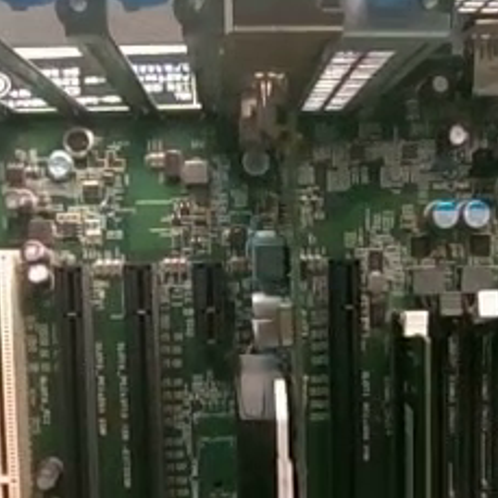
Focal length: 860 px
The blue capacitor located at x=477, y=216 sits 25.3 centimeters from the camera.
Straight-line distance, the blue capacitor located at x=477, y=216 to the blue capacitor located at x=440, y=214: 1.1 centimeters.
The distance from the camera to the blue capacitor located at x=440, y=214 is 25.3 centimeters.
